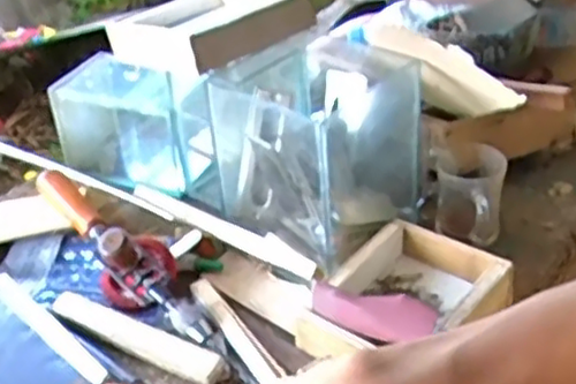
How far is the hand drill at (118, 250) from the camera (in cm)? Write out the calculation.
Edge pixels: (42, 172), (206, 343)
Physical size ≈ 24.0 cm
Size in pixels = sqrt((206 - 42)^2 + (343 - 172)^2) = 237 px
Focal length ≈ 760 px
Depth = focal length * physical size / size in pixels = 760 * 24.0 / 237 = 77.0 cm
